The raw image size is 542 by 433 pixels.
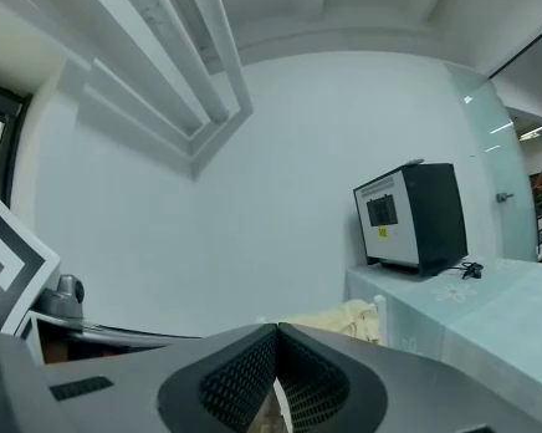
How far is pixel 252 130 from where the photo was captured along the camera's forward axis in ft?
4.361

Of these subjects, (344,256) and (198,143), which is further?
(198,143)

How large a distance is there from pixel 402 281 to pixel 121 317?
1.152m

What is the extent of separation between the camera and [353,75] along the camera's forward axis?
129.7cm

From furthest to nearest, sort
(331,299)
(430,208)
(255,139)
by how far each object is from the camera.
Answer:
(255,139) > (331,299) > (430,208)

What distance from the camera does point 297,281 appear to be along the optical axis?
3.935 feet

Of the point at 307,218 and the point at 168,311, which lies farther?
the point at 307,218

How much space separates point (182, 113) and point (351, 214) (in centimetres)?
140.2

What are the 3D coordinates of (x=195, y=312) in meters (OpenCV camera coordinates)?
(-0.439, 0.548, 0.960)

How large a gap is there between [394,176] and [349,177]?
0.514m

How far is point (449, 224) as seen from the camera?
0.651 m

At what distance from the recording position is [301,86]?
1.330 m

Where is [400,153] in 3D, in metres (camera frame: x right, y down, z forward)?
(0.949, -0.481, 1.190)

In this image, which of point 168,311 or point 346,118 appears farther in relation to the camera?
point 346,118

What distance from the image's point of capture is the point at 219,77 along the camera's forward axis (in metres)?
1.433

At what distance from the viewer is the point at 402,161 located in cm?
118.4

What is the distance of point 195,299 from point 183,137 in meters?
1.159

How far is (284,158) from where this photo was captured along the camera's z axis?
128.3cm

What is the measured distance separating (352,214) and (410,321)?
81.2 cm

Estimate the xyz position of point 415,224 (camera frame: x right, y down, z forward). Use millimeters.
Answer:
(582, 23, 639)

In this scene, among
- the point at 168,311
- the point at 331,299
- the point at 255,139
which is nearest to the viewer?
the point at 168,311

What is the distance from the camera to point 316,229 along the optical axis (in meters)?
1.218

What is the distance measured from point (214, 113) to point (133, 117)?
593 mm
